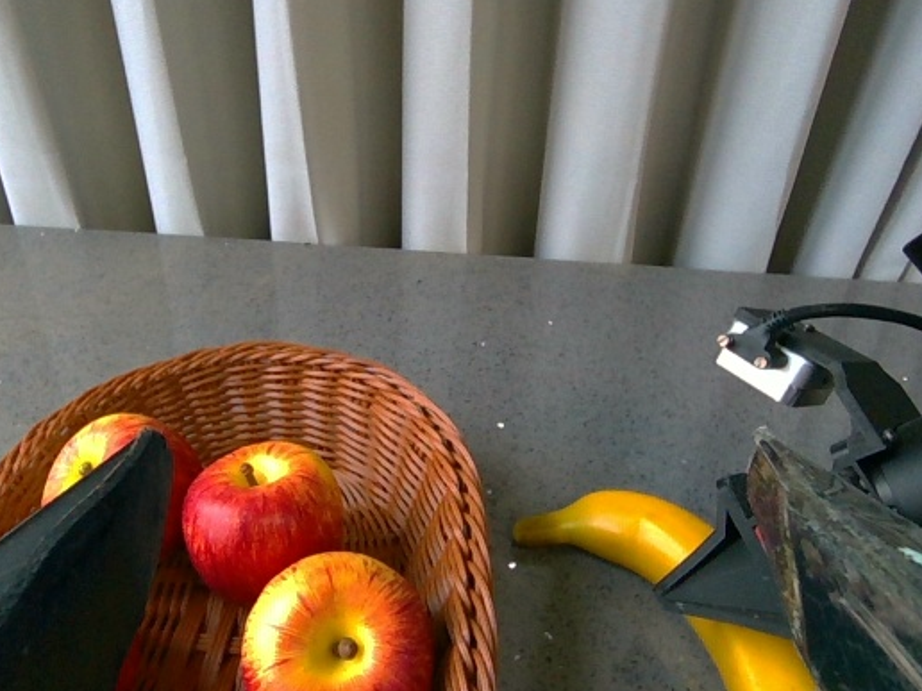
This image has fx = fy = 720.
Robot, is the apple basket near (408, 422) under 0.2 metres from your finger tips? Answer yes or no. Answer: no
